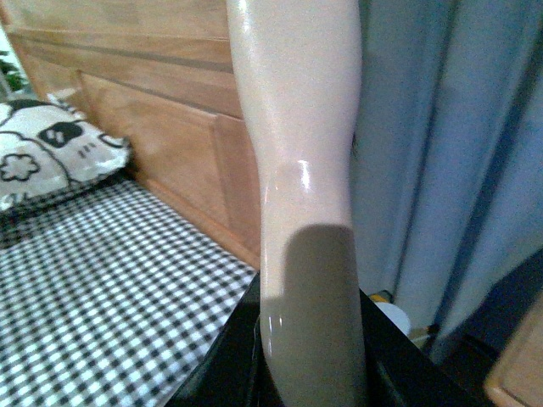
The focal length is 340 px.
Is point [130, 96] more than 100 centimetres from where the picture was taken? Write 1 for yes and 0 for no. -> 0
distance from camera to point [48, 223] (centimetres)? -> 71.5
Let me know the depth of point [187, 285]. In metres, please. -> 0.518
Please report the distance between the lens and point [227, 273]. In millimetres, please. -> 533
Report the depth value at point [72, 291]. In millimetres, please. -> 534
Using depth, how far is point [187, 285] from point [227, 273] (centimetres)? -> 6.3
